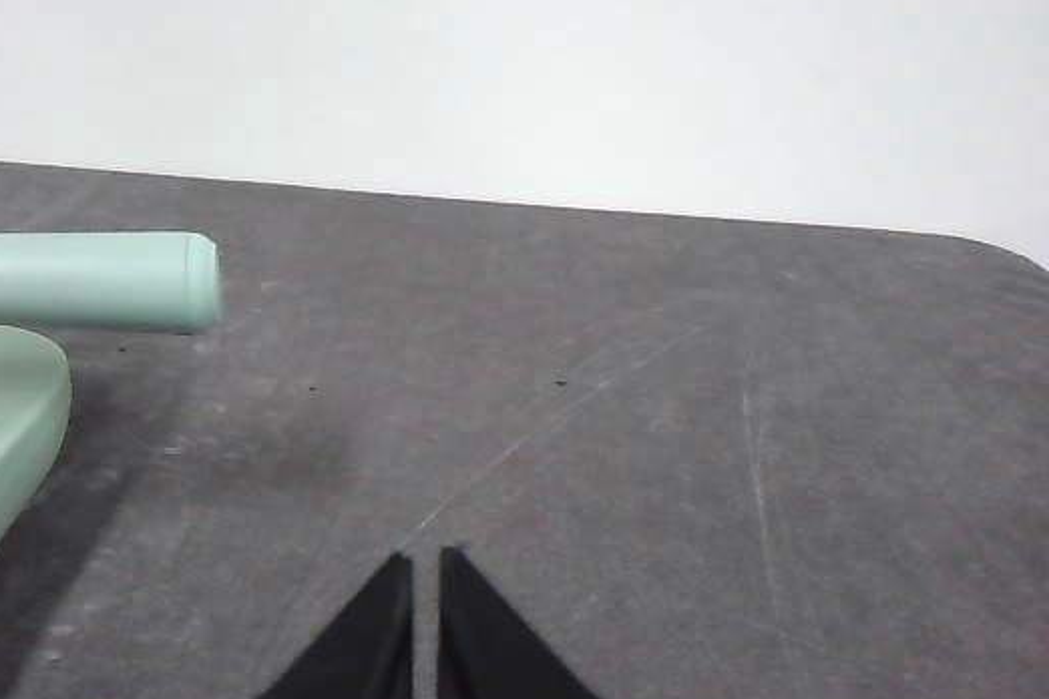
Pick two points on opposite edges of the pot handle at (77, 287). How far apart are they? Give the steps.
Physical size: about 2.8 cm
Edges: (77, 234), (77, 324)
Size in pixels = 324 - 234 = 90 px
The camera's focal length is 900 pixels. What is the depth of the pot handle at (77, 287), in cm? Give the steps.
Depth = focal length * physical size / size in pixels = 900 * 2.8 / 90 = 28.0 cm
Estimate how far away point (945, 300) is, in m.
0.609
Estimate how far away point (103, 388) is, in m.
0.431
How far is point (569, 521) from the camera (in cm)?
36.7
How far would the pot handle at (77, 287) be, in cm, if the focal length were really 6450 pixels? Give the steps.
Depth = focal length * physical size / size in pixels = 6450 * 2.8 / 90 = 200.7 cm
